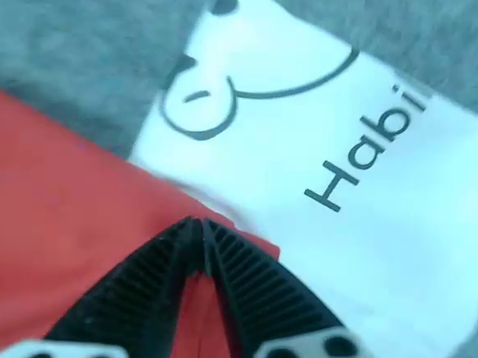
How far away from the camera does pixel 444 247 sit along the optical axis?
0.17 metres

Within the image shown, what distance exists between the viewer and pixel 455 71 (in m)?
0.18

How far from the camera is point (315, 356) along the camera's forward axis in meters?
0.07

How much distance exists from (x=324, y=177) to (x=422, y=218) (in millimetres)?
50

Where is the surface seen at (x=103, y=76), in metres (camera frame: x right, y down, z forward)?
(-0.052, -0.039, 0.142)

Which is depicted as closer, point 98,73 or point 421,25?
point 98,73

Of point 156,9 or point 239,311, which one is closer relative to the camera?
point 239,311

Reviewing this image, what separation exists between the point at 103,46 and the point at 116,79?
0.01 metres

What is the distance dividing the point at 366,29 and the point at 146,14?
0.09m

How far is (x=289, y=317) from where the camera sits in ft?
0.29

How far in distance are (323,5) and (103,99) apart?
0.10 m

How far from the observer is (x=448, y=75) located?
0.597 feet

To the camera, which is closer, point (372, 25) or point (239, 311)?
point (239, 311)

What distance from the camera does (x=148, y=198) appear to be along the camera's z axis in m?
0.14

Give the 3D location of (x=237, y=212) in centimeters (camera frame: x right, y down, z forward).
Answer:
(-0.1, 1.3, 15.2)

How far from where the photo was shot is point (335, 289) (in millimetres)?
165

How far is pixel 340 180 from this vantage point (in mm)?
158

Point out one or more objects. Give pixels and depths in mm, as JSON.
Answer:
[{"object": "white shirt", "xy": [361, 150], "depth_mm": 157}]
